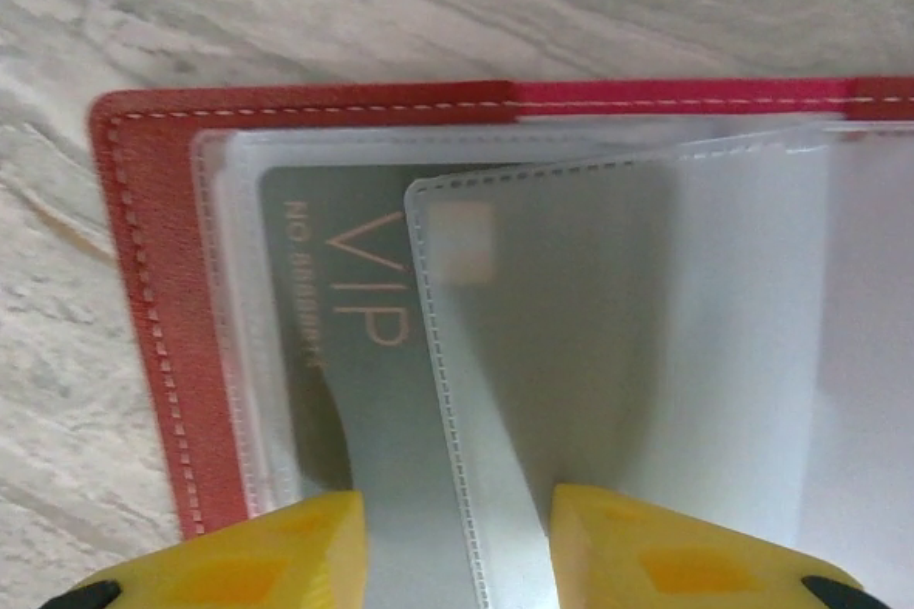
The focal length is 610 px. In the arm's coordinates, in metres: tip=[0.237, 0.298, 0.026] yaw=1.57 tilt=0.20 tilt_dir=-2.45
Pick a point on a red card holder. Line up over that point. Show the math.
Red card holder: at (143, 303)
Where the gripper would land: (464, 496)
Gap right in the picture ≈ -0.053 m
Gap up in the picture ≈ 0.031 m
Picture right, in the arm's axes = (cos(yaw), sin(yaw)) = (cos(1.57), sin(1.57)) = (0.001, 1.000)
Picture up, in the arm's axes = (-sin(yaw), cos(yaw)) = (-1.000, 0.001)
Move = gap right × picture right + gap up × picture up = -0.053 × (0.001, 1.000) + 0.031 × (-1.000, 0.001) = (-0.031, -0.053) m
Target = tip + move = (0.237, 0.298) + (-0.031, -0.053) = (0.206, 0.245) m
Length of the move = √((-0.031)² + (-0.053)²) = 0.061 m
Lined up before the move (within 0.02 m)? 0.061 ≥ 0.02, so no
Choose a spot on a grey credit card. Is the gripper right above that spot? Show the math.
Grey credit card: at (344, 381)
Where the gripper would land: (464, 496)
Gap right in the picture ≈ -0.018 m
Gap up in the picture ≈ 0.020 m
Picture right, in the arm's axes = (cos(yaw), sin(yaw)) = (cos(1.57), sin(1.57)) = (0.001, 1.000)
Picture up, in the arm's axes = (-sin(yaw), cos(yaw)) = (-1.000, 0.001)
Move = gap right × picture right + gap up × picture up = -0.018 × (0.001, 1.000) + 0.020 × (-1.000, 0.001) = (-0.020, -0.018) m
Target = tip + move = (0.237, 0.298) + (-0.020, -0.018) = (0.217, 0.280) m
Length of the move = √((-0.020)² + (-0.018)²) = 0.027 m
Lined up (within 0.02 m)? 0.027 ≥ 0.02, so no
